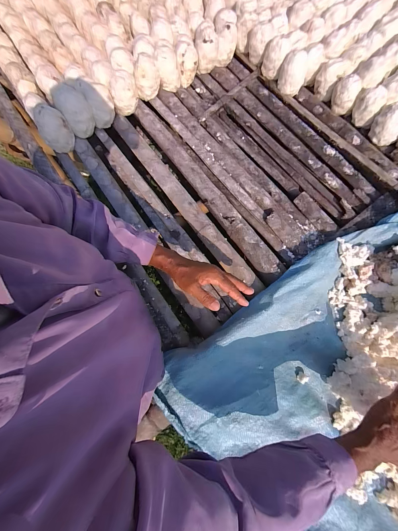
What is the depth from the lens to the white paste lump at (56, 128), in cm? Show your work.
Opposite edges: (38, 104), (67, 153)
Real size across the line of sight ~ 16.6 cm
Apparent size = sqrt((67 - 38)**2 + (153 - 104)**2) = 57 px
Focal length ~ 230 px
Distance from the camera = focal length * real size / apparent size = 230 * 16.6 / 57 = 67.0 cm
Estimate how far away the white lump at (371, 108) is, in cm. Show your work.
Opposite edges: (383, 85), (353, 124)
Real size across the line of sight ~ 14.9 cm
Apparent size = sqrt((383 - 353)**2 + (124 - 85)**2) = 49 px
Distance from the camera = focal length * real size / apparent size = 230 * 14.9 / 49 = 69.9 cm
